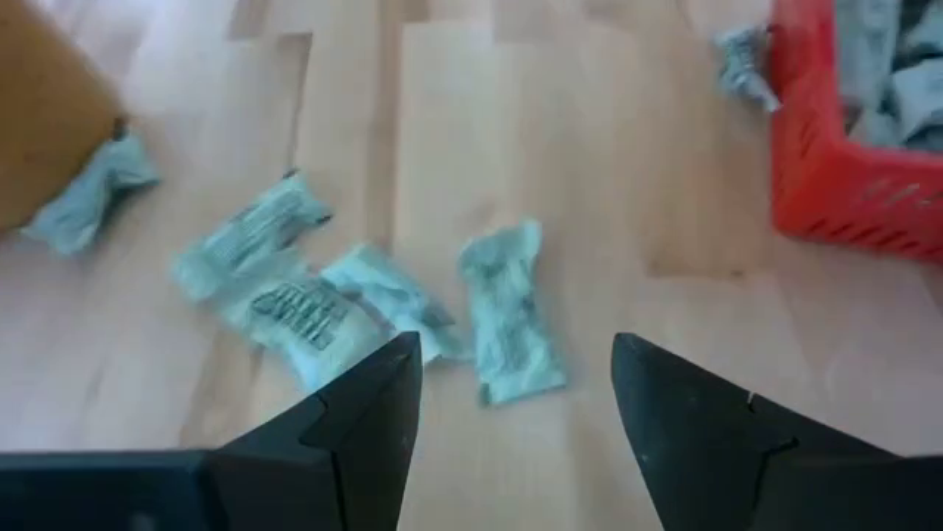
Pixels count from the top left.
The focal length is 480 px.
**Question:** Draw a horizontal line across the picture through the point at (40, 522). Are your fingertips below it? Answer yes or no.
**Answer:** No.

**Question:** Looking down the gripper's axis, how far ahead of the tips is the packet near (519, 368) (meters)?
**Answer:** The axial distance from the jaws to the packet near (519, 368) is 0.031m.

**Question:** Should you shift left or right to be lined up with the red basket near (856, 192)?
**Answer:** To grasp the red basket near (856, 192), the jaws have to slide right.

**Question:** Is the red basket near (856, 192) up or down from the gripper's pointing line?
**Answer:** To aim directly at the red basket near (856, 192), the end effector must shift, in its own frame, up.

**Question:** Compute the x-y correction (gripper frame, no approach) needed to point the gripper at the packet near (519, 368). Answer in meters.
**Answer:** The in-plane displacement from the gripper axis to the packet near (519, 368) amounts to 0.003m right and 0.023m down.

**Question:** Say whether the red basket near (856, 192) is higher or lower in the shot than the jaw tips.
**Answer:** The red basket near (856, 192) is higher in the shot.

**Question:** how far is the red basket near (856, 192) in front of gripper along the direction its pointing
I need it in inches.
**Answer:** Only counting the approach direction, the red basket near (856, 192) is forward of the fingertip plane by 1.2in.

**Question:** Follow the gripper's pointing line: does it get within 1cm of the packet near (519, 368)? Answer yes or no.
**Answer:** no

